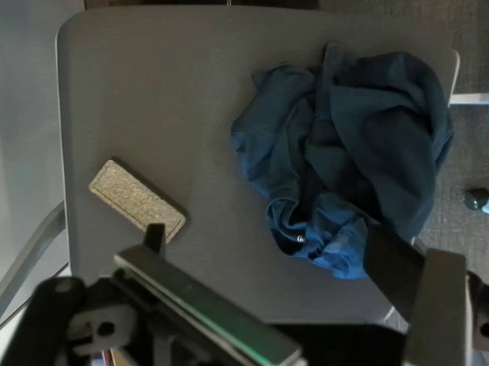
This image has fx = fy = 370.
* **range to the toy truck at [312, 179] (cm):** can't see any toy truck
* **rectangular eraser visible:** yes
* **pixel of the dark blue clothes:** [342, 136]
